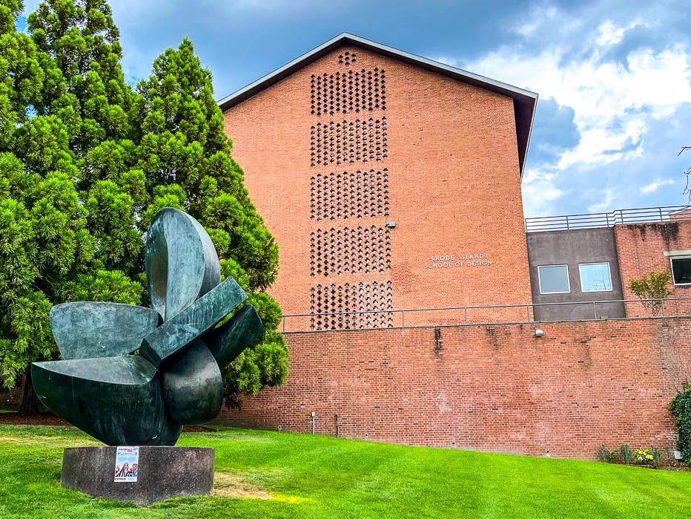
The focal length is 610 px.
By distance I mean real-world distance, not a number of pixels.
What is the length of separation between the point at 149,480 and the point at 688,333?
13660 millimetres

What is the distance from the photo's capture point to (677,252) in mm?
21091

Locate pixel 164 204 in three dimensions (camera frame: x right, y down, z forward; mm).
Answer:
(-3732, -1130, 12713)

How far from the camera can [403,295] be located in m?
20.3

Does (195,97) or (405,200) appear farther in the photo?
(405,200)

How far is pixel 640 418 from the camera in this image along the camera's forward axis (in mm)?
14657

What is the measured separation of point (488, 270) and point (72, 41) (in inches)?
524

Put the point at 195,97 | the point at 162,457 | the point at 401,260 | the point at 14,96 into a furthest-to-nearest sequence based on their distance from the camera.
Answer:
the point at 401,260 → the point at 195,97 → the point at 14,96 → the point at 162,457

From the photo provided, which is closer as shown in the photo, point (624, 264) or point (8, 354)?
point (8, 354)

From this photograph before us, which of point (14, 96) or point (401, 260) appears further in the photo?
point (401, 260)

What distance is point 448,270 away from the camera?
66.0 ft

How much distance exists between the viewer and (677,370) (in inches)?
585

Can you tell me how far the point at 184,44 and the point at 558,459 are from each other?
13171 millimetres

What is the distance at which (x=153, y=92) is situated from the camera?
14.6 metres

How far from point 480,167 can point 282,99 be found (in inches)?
317

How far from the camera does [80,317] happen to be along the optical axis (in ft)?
23.4

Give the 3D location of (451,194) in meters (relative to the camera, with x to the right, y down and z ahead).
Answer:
(3.59, -2.19, 20.76)

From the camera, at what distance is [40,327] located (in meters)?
10.8

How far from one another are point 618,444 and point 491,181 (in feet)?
30.7

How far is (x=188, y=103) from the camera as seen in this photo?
47.2ft

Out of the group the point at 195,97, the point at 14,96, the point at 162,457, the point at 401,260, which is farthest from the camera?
the point at 401,260

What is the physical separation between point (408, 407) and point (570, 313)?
816cm

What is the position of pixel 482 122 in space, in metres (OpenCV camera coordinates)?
(4.75, -4.76, 21.26)
